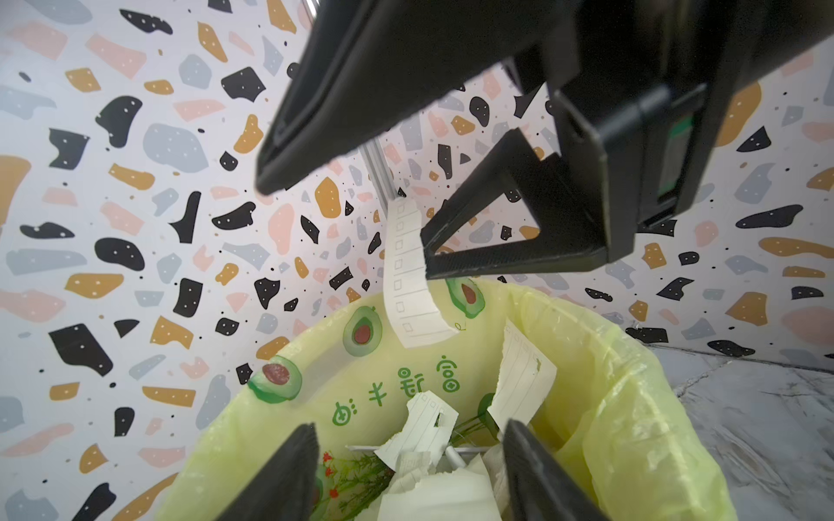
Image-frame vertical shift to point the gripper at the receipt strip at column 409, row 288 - up
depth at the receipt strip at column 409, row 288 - 12.3 cm
